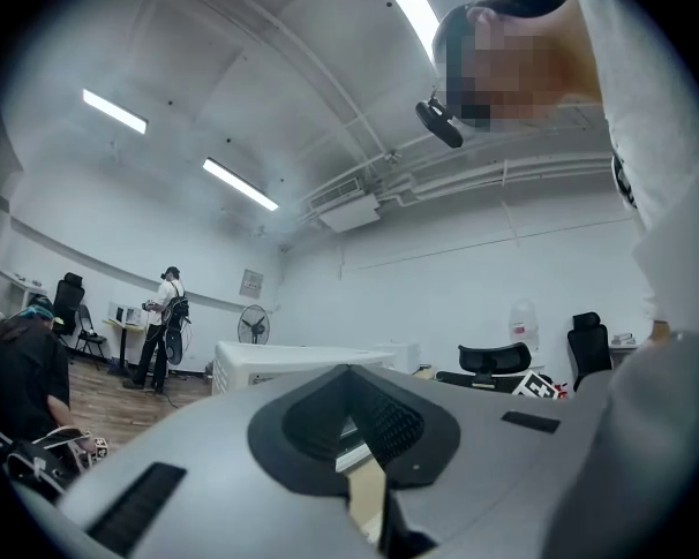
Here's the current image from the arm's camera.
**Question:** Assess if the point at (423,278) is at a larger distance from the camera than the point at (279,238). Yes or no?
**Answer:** No.

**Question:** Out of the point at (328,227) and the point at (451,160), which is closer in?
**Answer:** The point at (451,160).

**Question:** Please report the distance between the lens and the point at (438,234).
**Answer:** 2.32m.

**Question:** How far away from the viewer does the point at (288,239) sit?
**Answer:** 4.15m.

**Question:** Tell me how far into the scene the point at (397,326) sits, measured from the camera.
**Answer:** 2.30m.

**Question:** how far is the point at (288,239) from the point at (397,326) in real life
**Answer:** 3.30m.

